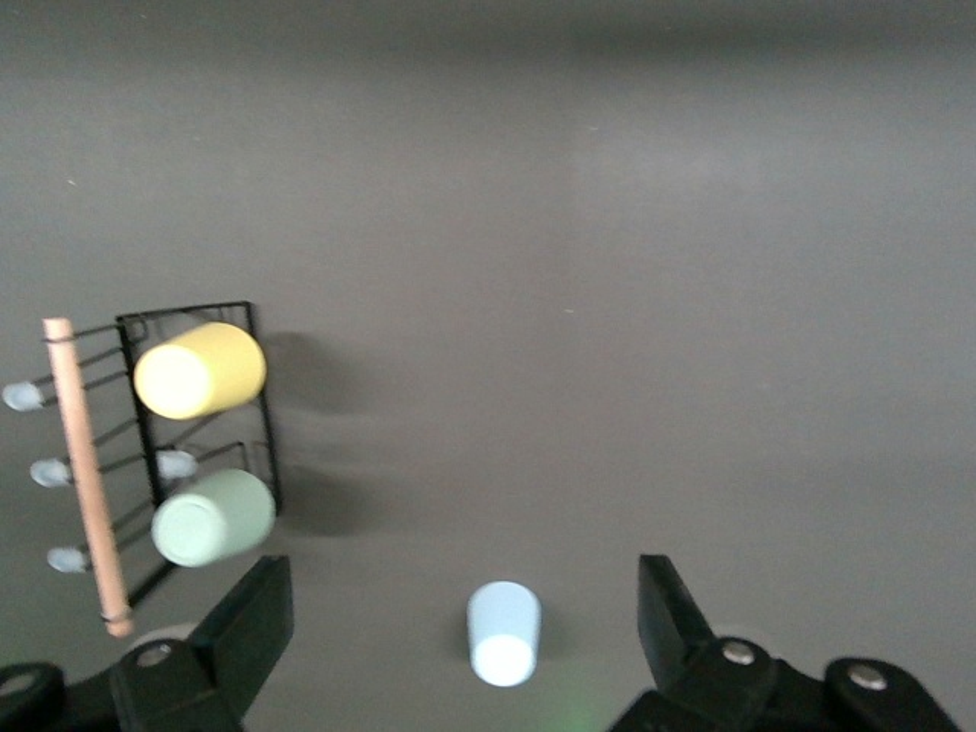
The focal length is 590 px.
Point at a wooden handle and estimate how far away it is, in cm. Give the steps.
Location: (69, 385)
Edge pixels: (55, 318), (120, 637)
Size in the image = √((120 − 55)² + (637 − 318)²) = 326 px
Physical size ≈ 25.5 cm
Distance = focal length × physical size ÷ size in the image = 590 × 25.5 ÷ 326 = 46.2 cm
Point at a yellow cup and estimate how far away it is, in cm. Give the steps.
Location: (211, 369)
Edge pixels: (137, 393), (262, 351)
Size in the image = √((262 − 137)² + (393 − 351)²) = 132 px
Physical size ≈ 11.1 cm
Distance = focal length × physical size ÷ size in the image = 590 × 11.1 ÷ 132 = 49.6 cm
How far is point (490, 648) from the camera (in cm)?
56.8
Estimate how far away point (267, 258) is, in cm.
57.6
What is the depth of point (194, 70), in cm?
54.0
